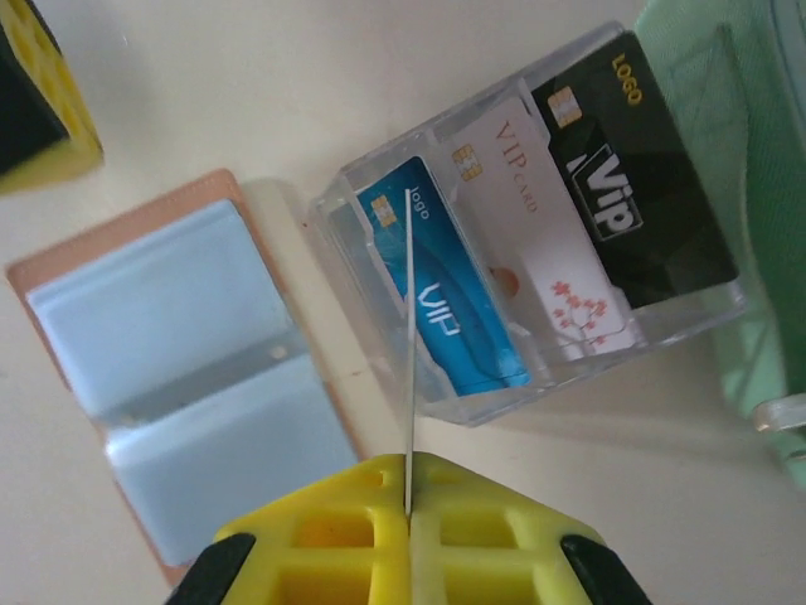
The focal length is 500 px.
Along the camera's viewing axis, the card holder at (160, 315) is 20.3 centimetres out.
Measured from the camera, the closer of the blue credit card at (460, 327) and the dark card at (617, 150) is the dark card.
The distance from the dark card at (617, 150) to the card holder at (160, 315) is 18.2 centimetres.
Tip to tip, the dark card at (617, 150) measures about 8.2 centimetres.
